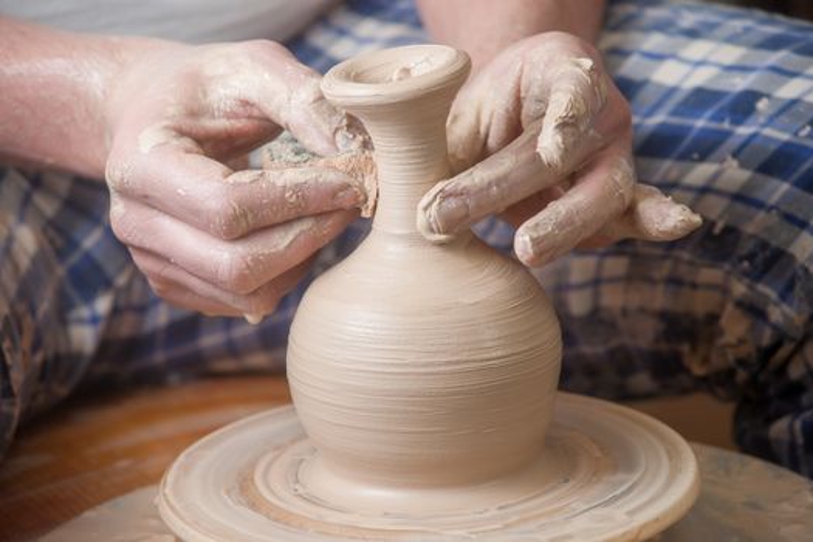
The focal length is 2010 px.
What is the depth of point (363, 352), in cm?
80.3
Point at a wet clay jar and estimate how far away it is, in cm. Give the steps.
Position in the image: (418, 324)
Edges: (404, 50), (423, 510)
Apparent size = √((423 − 404)² + (510 − 50)²) = 460 px
Physical size ≈ 18.5 cm
Distance = focal length × physical size ÷ apparent size = 2010 × 18.5 ÷ 460 = 80.8 cm
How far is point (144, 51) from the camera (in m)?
0.939
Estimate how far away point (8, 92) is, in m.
0.992
